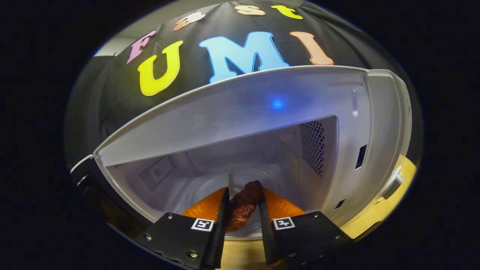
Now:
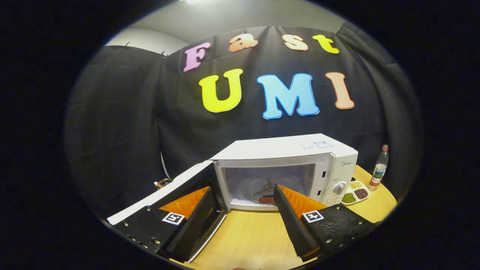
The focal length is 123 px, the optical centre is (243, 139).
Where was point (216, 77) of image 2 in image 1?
[154, 57]
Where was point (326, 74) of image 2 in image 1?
[290, 33]
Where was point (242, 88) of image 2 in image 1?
[182, 58]
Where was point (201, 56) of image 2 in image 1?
[144, 44]
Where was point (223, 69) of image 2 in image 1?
[163, 47]
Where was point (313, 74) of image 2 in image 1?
[273, 31]
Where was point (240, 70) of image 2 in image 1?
[181, 42]
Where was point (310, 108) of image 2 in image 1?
[277, 64]
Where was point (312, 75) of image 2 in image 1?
[273, 33]
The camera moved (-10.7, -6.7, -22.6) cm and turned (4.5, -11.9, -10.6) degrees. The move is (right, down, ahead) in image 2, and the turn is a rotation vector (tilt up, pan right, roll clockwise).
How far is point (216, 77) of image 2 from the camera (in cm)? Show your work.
Match in image 1: (154, 57)
Lens distortion: too large to triangulate
Estimated depth ≈ 70.9 cm
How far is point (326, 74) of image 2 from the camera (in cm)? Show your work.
Match in image 1: (290, 33)
Lens distortion: too large to triangulate
Estimated depth ≈ 52.2 cm
